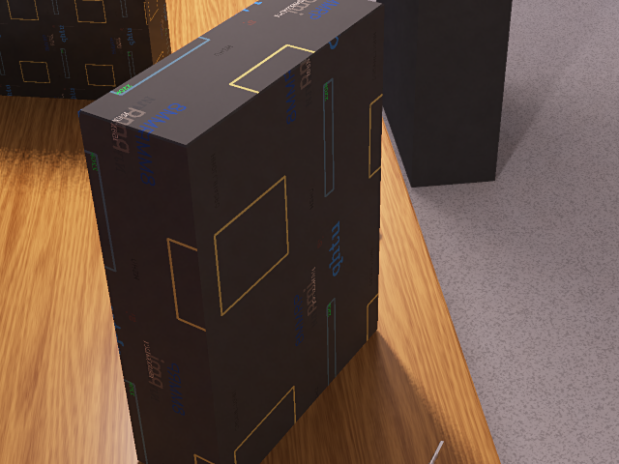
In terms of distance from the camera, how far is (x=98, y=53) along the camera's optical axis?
0.872 metres

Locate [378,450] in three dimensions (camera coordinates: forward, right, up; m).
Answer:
(0.568, 0.037, -0.119)

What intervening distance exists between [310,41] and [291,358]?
17.0 cm

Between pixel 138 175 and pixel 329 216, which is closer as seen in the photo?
pixel 138 175

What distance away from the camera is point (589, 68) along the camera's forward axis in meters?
2.820

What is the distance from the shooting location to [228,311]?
19.03 inches

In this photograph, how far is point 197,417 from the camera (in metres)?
0.511

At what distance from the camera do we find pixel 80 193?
30.76 inches

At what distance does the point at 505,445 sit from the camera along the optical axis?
1731 millimetres

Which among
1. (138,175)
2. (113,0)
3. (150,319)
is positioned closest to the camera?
(138,175)

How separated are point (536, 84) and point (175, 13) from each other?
1862mm

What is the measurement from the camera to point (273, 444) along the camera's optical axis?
0.569 metres

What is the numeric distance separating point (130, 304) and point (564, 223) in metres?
1.855

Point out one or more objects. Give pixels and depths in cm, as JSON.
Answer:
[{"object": "box", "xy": [242, 223], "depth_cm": 47.0}]

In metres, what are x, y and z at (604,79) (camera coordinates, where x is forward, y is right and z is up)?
(2.764, 0.779, 0.401)

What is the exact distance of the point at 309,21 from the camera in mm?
508

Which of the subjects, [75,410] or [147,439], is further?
[75,410]

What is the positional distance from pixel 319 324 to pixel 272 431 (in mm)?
63
